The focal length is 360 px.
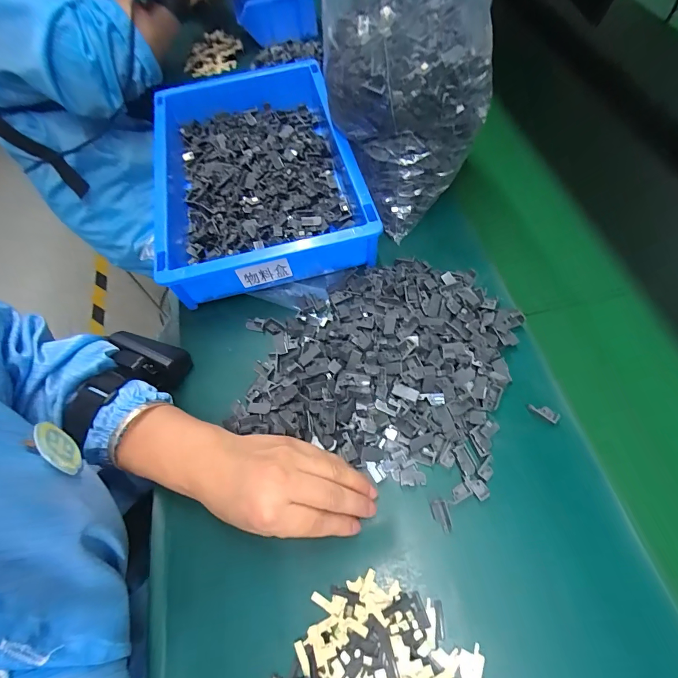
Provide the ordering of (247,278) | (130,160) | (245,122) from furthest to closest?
(130,160), (245,122), (247,278)

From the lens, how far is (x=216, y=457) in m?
0.265

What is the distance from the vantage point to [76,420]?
0.277 meters

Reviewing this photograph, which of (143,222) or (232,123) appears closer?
(232,123)

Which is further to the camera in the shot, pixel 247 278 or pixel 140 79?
pixel 140 79

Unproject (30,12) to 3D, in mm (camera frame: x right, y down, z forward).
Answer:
(-384, -407, 449)

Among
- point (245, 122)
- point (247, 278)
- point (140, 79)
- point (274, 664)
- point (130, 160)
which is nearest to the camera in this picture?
point (274, 664)

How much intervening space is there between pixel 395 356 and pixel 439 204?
1.275 feet

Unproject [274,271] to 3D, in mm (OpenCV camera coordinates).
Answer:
(-64, -67, 357)

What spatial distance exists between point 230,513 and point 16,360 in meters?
0.193

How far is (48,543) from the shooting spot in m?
0.195

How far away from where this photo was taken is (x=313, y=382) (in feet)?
1.034

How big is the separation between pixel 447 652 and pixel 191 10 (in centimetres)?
88.7

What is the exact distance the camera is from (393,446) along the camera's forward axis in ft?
0.979

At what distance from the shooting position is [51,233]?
1.458m

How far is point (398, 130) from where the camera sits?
0.342 meters

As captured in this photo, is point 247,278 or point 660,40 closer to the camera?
point 247,278

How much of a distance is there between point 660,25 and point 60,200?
1042 mm

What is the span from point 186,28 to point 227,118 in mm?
284

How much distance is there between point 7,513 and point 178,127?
18.37 inches

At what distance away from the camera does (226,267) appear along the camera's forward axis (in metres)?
0.323

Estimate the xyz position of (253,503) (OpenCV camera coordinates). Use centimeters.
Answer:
(-5.5, 10.7, 23.4)

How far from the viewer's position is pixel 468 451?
0.947ft
